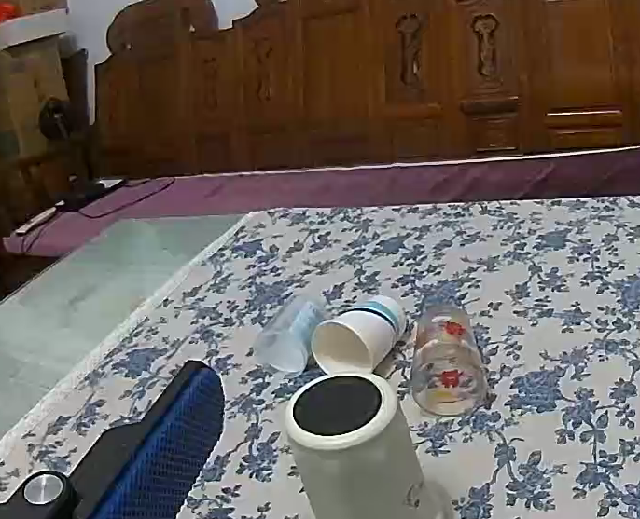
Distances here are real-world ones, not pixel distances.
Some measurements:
How far is pixel x=382, y=277 from pixel x=533, y=416?
327 mm
Along the viewing direction, how far away is pixel x=404, y=184?
1384 mm
Please determine how far apart pixel x=311, y=338 and pixel x=551, y=485 are.
288 mm
distance camera pixel x=382, y=277
744 mm
Would you say pixel x=311, y=338 or pixel x=200, y=184 is farther from the camera?
pixel x=200, y=184
